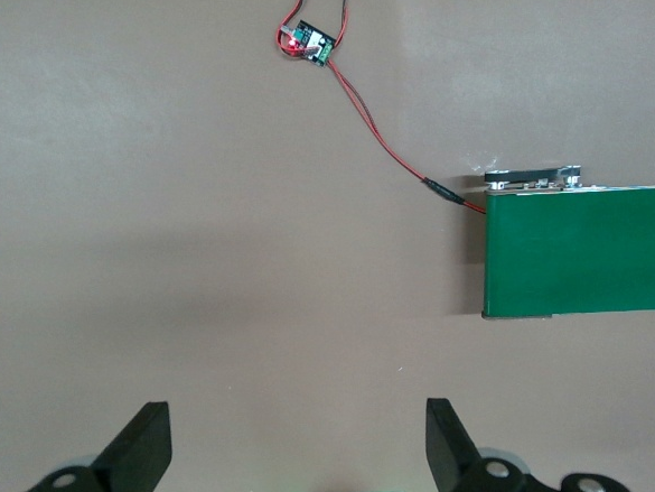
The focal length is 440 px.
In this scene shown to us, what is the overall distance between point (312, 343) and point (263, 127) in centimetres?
30.2

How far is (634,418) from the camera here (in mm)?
632

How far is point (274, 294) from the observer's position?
59.9 centimetres

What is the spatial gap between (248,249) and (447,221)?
0.27 metres

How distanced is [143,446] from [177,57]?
0.51 metres

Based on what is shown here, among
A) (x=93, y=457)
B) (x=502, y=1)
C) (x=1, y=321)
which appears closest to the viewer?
(x=502, y=1)

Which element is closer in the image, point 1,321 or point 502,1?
point 502,1

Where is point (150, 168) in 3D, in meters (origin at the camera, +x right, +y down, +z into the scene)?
(-0.230, -0.100, 0.563)

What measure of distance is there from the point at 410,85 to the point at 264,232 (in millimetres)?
263

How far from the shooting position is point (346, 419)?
0.64 meters

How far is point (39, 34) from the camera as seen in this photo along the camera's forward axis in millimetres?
528

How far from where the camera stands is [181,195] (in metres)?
0.57

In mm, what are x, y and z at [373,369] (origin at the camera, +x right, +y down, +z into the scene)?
(66, 177, 622)

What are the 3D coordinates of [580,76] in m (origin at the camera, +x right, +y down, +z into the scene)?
(0.311, -0.208, 0.528)

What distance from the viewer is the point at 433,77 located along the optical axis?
0.53m

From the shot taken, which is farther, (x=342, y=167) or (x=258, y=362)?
(x=258, y=362)

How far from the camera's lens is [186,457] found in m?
0.66

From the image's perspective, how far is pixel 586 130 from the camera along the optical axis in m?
0.54

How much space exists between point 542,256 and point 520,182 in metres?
0.09

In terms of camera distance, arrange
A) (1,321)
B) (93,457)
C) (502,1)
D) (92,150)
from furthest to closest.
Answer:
(93,457) → (1,321) → (92,150) → (502,1)

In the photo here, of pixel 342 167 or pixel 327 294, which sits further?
pixel 327 294

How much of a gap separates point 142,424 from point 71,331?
58.0 cm

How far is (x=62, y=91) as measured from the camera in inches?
21.36
